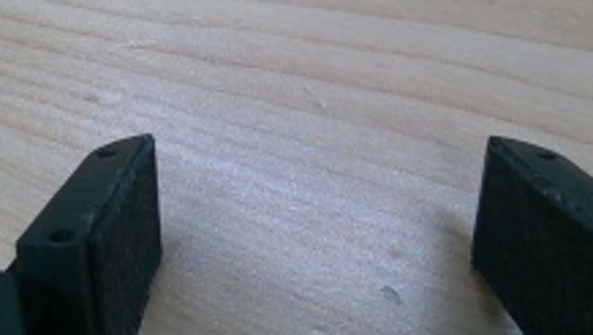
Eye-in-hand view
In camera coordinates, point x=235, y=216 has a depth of 11.3 cm.
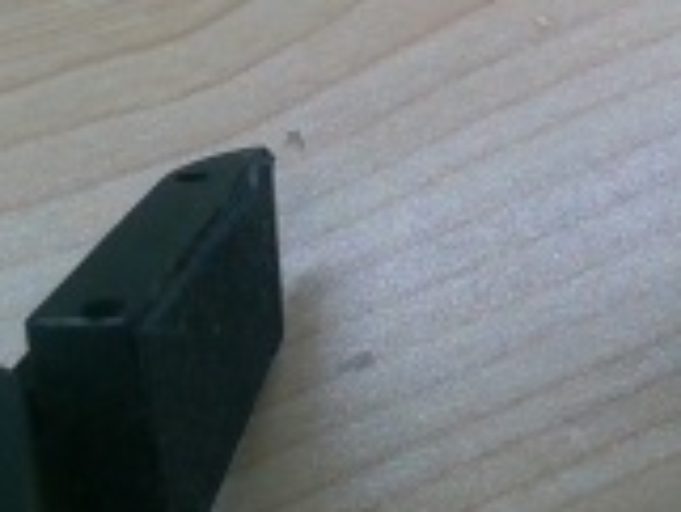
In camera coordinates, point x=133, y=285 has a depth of 7.8 cm.
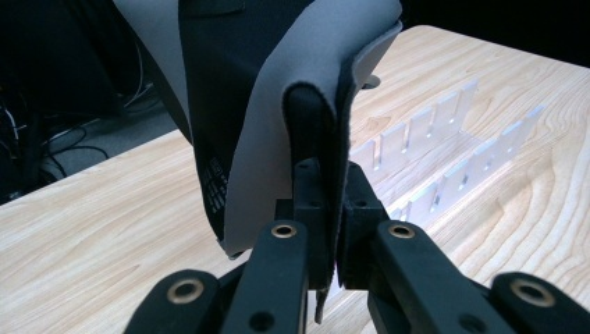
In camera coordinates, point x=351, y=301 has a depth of 28.7 cm.
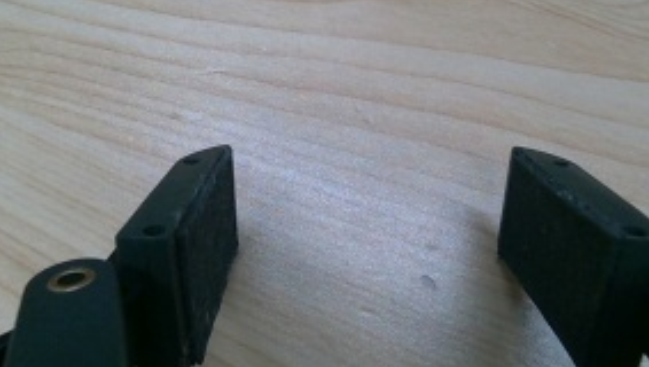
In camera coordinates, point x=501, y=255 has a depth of 10.9 cm.
